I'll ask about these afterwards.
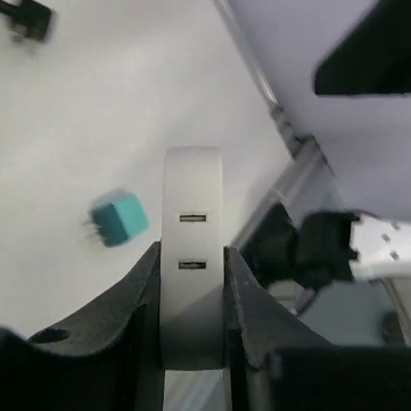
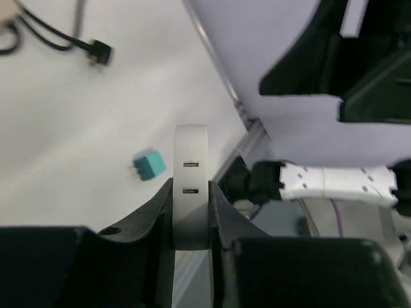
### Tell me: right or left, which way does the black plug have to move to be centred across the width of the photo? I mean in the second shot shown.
right

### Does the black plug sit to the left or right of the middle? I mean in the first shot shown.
left

